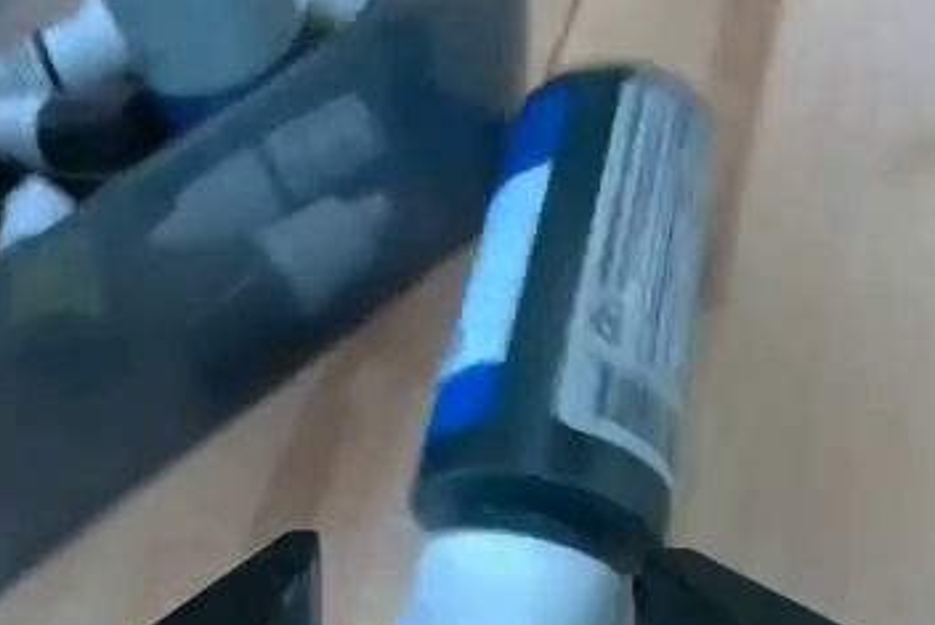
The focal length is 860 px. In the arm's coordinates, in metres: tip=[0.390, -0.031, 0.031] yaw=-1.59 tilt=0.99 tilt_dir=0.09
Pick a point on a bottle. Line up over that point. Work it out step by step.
Bottle: at (548, 445)
Spot straight below the gripper: (485, 573)
Error right in the image ≈ 0.009 m
Error up in the image ≈ 0.010 m
Image right, in the arm's axes = (cos(yaw), sin(yaw)) = (cos(-1.59), sin(-1.59)) = (-0.019, -1.000)
Image up, in the arm's axes = (-sin(yaw), cos(yaw)) = (1.000, -0.019)
Move = error right * image right + error up * image up = 0.009 * (-0.019, -1.000) + 0.010 * (1.000, -0.019) = (0.010, -0.009) m
New position = tip + move = (0.390, -0.031) + (0.010, -0.009) = (0.400, -0.040) m
Distance to move = sqrt(0.010^2 + (-0.009)^2) = 0.013 m
Lined up already (within 0.02 m)? 0.013 < 0.02, so yes
